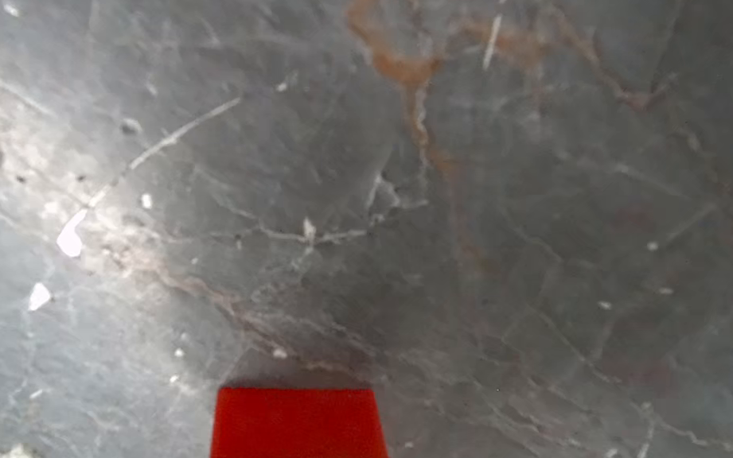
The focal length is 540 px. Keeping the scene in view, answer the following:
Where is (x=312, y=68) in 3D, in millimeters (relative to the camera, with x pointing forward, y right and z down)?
(81, -9, -22)

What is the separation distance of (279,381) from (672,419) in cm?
8.9

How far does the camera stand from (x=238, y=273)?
0.094 metres

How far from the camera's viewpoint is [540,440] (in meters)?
0.122

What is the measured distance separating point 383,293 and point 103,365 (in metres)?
0.054

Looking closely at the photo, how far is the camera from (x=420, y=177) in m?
0.091

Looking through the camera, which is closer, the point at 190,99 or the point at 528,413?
the point at 190,99

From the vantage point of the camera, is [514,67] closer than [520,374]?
Yes

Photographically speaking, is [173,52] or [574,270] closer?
[173,52]

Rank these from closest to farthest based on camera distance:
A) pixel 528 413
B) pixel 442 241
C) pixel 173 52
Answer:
pixel 173 52, pixel 442 241, pixel 528 413

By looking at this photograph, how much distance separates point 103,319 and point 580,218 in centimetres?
8.8

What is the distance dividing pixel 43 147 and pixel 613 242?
0.099 metres

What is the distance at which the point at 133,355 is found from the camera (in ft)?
0.320

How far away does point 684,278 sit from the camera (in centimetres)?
10.8

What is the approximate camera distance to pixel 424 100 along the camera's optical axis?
0.281 feet

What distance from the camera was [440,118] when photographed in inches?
3.43

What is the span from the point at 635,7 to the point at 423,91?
33mm

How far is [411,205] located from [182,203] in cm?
3.9

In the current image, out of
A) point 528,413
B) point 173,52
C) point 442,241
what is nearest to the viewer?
point 173,52

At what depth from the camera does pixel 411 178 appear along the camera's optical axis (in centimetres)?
9.1

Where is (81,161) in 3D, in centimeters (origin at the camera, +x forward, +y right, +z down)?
(8.1, -4.5, -1.0)

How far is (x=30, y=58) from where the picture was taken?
0.074 meters

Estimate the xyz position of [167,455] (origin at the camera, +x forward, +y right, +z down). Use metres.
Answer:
(0.109, -0.043, 0.045)
